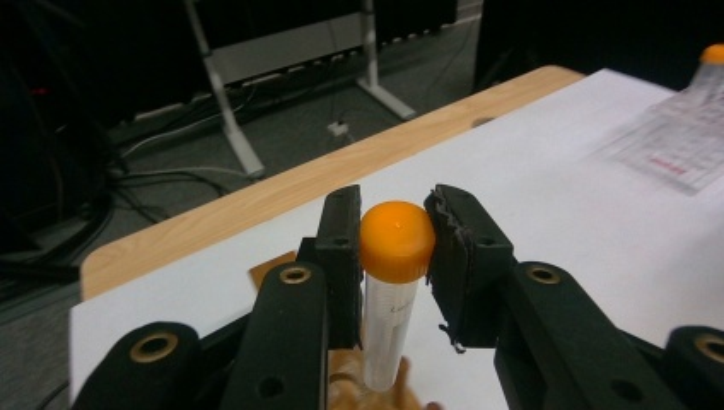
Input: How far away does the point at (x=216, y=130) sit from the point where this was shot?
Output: 71.0 inches.
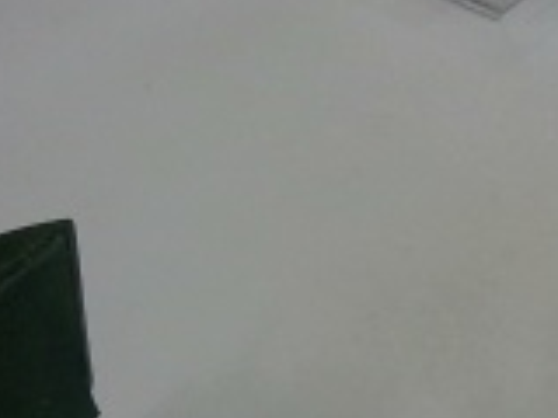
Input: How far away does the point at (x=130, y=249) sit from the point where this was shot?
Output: 11.6 inches.
